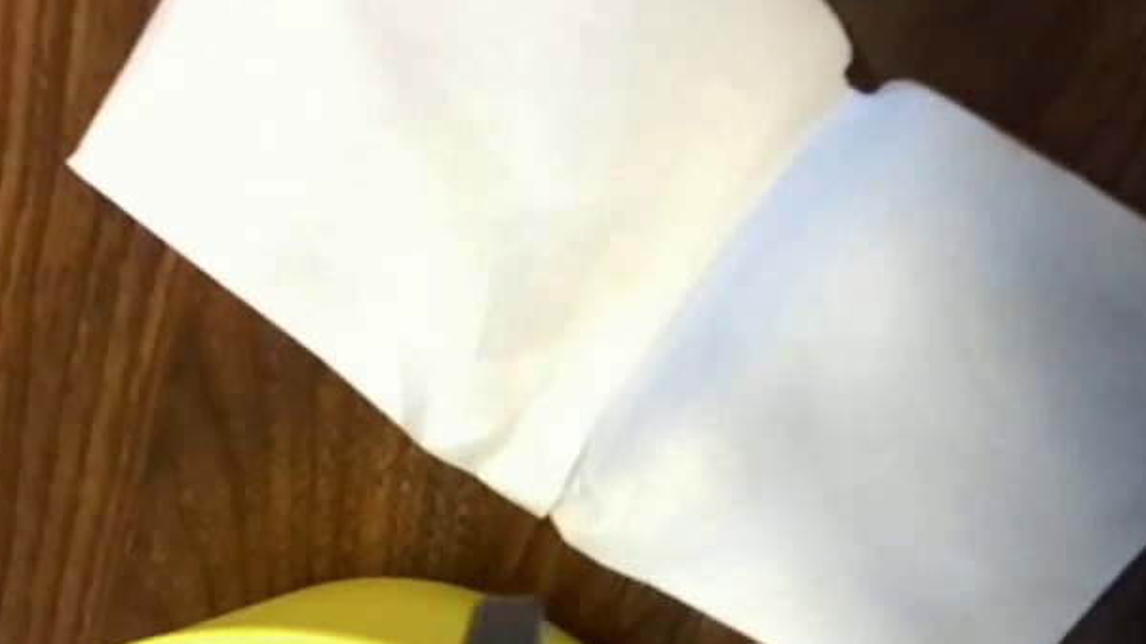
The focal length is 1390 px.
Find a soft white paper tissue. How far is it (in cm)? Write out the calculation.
Location: (787, 335)
Endpoints: (492, 485), (837, 27)
Apparent span = √((837 − 492)² + (485 − 27)²) = 573 px
Physical span ≈ 11.8 cm
Distance = focal length × physical span / apparent span = 1390 × 11.8 / 573 = 28.6 cm
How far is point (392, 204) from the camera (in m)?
0.27
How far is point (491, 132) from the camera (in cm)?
26.3
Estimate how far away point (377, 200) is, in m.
0.27
